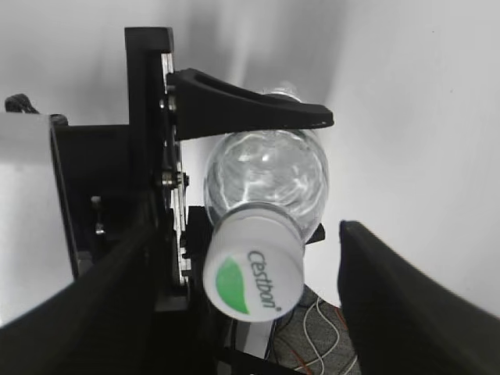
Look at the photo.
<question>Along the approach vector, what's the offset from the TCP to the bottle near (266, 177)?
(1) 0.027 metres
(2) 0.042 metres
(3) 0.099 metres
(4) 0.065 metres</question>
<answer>(2)</answer>
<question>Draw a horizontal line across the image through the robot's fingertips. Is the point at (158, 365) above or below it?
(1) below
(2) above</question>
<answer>(1)</answer>
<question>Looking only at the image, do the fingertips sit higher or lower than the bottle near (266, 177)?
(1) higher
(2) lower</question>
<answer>(2)</answer>
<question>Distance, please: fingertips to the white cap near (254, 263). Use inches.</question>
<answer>0.4 inches</answer>
